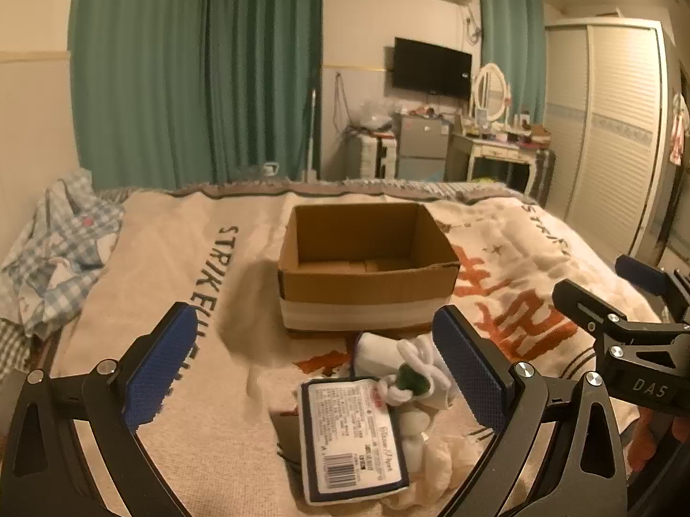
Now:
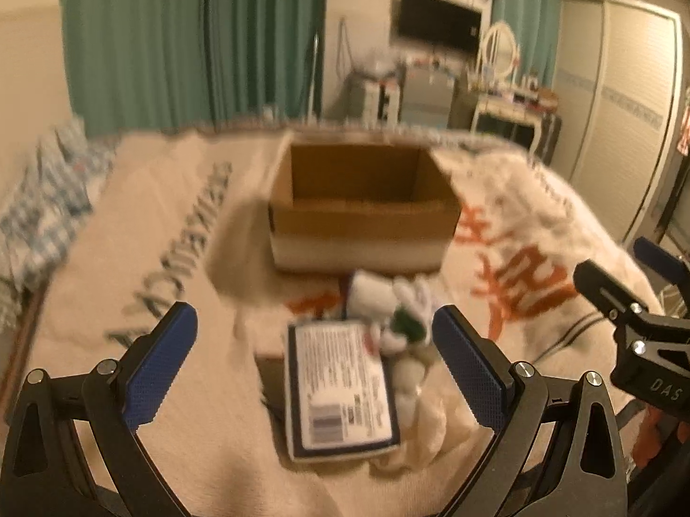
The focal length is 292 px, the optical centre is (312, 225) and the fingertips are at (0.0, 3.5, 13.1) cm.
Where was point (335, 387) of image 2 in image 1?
[347, 438]
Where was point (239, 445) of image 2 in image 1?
[258, 492]
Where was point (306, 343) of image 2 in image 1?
[318, 399]
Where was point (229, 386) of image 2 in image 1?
[246, 439]
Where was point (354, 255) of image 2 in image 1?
[359, 316]
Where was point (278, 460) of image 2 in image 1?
[295, 504]
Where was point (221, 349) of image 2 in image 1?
[236, 406]
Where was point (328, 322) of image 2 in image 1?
[338, 380]
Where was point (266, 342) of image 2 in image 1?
[279, 399]
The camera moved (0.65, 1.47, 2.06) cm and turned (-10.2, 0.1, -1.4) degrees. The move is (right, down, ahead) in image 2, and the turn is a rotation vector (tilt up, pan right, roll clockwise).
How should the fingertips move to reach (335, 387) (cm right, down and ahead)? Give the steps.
In image 1: (347, 438)
Lens distortion: too large to triangulate
Depth by eye ≈ 19.0 cm
Right of the camera ≈ 1.7 cm
Down from the camera ≈ 11.9 cm
Offset = (right, down, depth) − fingertips = (1.7, 11.9, 19.0) − (0.0, 3.5, 13.1) = (1.7, 8.4, 5.9) cm
Would the fingertips close on that exact spot? no
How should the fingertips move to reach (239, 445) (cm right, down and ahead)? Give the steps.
In image 1: (258, 492)
Lens distortion: too large to triangulate
Depth by eye ≈ 15.8 cm
Right of the camera ≈ -5.1 cm
Down from the camera ≈ 15.6 cm
Offset = (right, down, depth) − fingertips = (-5.1, 15.6, 15.8) − (0.0, 3.5, 13.1) = (-5.1, 12.1, 2.7) cm
Would the fingertips close on that exact spot? no
